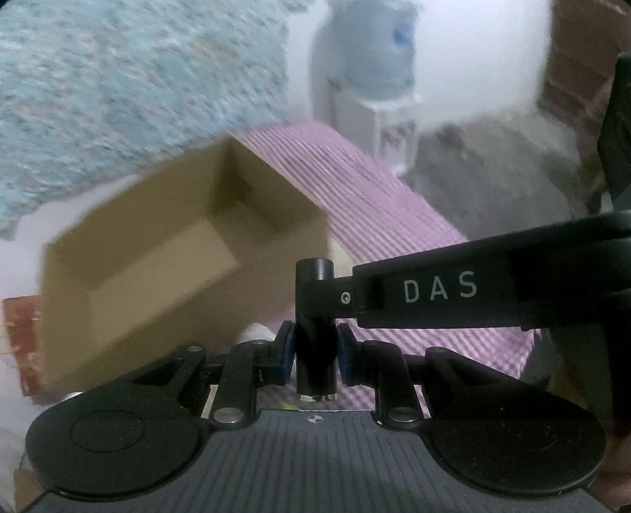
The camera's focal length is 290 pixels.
Out of the surface at <195, 157> and the surface at <254, 356>, which one is the farther away?

surface at <195, 157>

Please tell me the depth of the surface at <213, 110> as seen from the camera. Report lengths in inches.

33.2

Does the surface at <457, 93> or the surface at <292, 120> sit farther from the camera?

surface at <457, 93>

Q: distance between the surface at <213, 110> and the surface at <429, 236>, in inches?

32.5

How much more remote from the camera is the surface at <429, 236> than the surface at <94, 439>, in inches?

12.6

